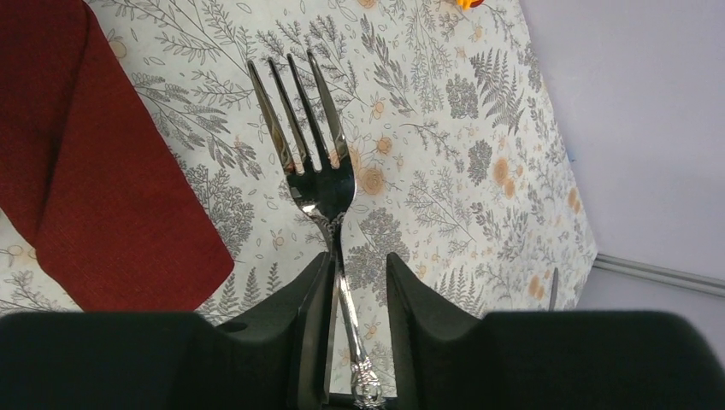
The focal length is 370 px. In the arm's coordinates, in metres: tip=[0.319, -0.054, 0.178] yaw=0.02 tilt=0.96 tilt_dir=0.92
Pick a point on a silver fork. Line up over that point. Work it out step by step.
Silver fork: pixel (321, 188)
Going straight down, the gripper lands at: (212, 204)
Offset right in the image ≈ -0.010 m (measured parallel to the ground, though from here the point appears right of the landing spot)
Offset up in the image ≈ 0.027 m
Image right, in the arm's axes = (cos(yaw), sin(yaw)) = (cos(0.02), sin(0.02)) = (1.000, 0.020)
Image up, in the arm's axes = (-sin(yaw), cos(yaw)) = (-0.020, 1.000)
Move = offset right × image right + offset up × image up = -0.010 × (1.000, 0.020) + 0.027 × (-0.020, 1.000) = (-0.011, 0.027) m
Target = tip + move = (0.319, -0.054) + (-0.011, 0.027) = (0.308, -0.027) m
Length of the move = √((-0.011)² + 0.027²) = 0.029 m
Lined up to begin with (within 0.02 m)? 0.029 ≥ 0.02, so no
